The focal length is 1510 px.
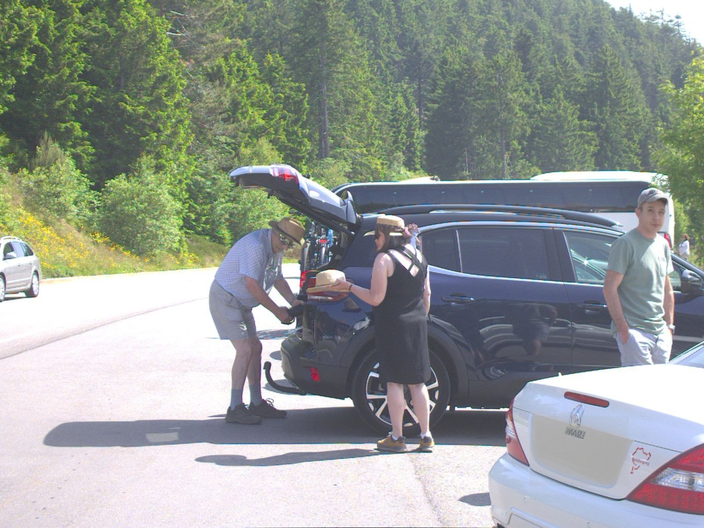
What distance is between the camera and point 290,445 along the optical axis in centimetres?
1048

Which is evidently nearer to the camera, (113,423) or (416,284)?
(416,284)

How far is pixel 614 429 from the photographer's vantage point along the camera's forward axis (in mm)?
5183

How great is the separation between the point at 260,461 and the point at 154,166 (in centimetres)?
6884

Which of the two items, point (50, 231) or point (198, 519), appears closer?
point (198, 519)

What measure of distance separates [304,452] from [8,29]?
63184mm

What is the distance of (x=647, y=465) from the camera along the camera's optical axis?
4971mm

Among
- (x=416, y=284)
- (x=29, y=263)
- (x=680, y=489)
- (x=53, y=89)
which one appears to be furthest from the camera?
(x=53, y=89)

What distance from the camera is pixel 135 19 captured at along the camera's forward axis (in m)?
79.1

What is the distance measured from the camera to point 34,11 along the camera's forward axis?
234ft

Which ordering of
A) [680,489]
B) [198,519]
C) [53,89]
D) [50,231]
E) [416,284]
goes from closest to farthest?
[680,489] → [198,519] → [416,284] → [50,231] → [53,89]

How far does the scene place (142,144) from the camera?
79.8m

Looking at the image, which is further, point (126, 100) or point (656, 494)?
point (126, 100)

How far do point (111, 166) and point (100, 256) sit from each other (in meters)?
17.2

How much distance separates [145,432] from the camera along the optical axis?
11.1 metres

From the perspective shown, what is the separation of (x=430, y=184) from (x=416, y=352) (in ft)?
144

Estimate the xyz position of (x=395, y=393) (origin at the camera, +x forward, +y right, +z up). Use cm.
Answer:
(998, 29, -85)

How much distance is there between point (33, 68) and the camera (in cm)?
7123

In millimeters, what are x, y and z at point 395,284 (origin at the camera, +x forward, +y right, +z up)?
(9907, 284, -136)

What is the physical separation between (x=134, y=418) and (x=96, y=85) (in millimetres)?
67702

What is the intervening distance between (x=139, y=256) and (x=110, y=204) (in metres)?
4.33

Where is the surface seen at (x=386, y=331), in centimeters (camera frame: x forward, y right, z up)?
(997, 23, -44)

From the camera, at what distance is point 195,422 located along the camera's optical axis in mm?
11684
